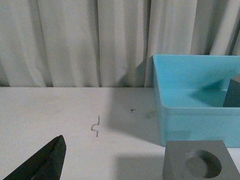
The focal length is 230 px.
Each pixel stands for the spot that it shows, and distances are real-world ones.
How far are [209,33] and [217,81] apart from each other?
0.14 m

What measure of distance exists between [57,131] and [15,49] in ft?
0.80

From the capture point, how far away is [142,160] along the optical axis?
1.386ft

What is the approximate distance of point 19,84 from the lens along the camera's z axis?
646 millimetres

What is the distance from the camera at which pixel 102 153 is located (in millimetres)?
441

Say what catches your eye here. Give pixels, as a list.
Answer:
- box [225,115]

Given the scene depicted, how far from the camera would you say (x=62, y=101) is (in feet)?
1.94

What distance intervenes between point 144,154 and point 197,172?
0.14 meters

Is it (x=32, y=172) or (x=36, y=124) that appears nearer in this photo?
(x=32, y=172)

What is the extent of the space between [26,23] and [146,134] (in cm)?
37.8

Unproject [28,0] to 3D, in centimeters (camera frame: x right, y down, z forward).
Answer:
(-20.4, -20.1, 52.2)

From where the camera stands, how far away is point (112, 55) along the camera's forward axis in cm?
58.5

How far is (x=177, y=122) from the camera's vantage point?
0.41 m

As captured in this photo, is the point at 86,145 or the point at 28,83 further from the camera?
the point at 28,83

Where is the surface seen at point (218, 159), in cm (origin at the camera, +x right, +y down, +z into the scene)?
(14.0, 9.8, 31.4)

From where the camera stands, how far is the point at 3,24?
0.54m

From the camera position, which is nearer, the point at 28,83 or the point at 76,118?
the point at 76,118

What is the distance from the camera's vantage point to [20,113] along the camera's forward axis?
55.2 cm
